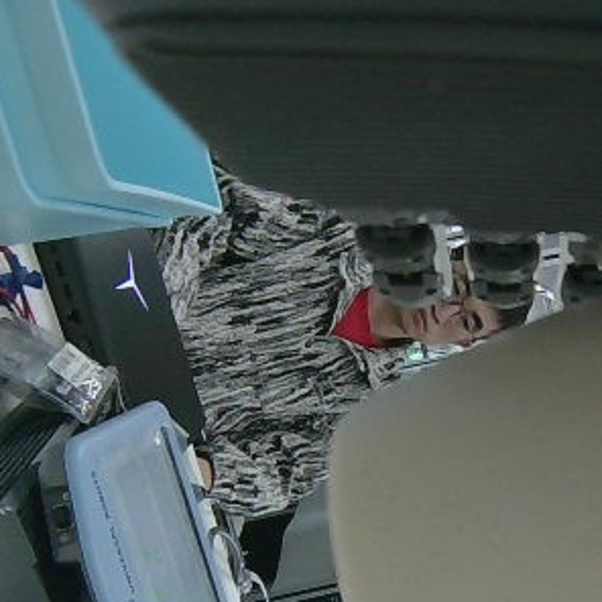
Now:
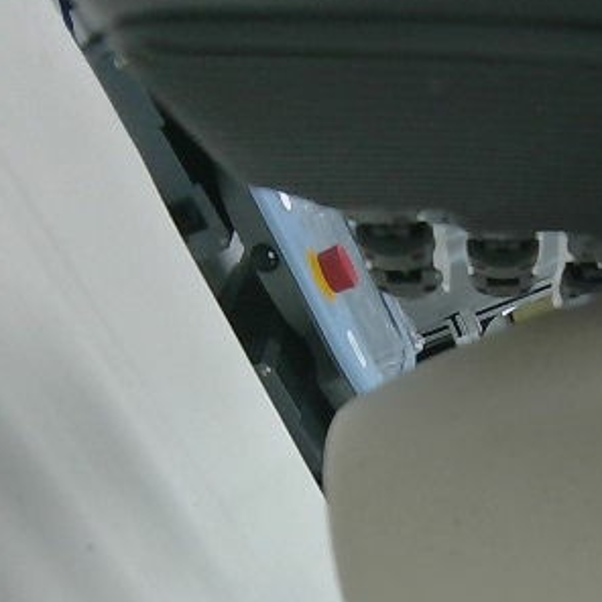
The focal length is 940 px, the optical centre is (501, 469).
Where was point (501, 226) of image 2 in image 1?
on the gripper
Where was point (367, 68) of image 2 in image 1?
on the gripper
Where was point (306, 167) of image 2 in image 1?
on the gripper
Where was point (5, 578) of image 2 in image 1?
out of view
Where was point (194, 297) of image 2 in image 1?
out of view
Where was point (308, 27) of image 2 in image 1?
on the gripper
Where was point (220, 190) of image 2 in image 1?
out of view
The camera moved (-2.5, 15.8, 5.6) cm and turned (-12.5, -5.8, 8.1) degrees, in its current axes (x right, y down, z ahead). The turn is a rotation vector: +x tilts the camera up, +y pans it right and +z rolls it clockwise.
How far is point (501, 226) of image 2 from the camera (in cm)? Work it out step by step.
In image 1: it moves with the camera, so can't triangulate
Depth by eye: about 9.4 cm
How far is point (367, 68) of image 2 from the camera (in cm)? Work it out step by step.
In image 1: it moves with the camera, so can't triangulate
Depth by eye: about 7.4 cm
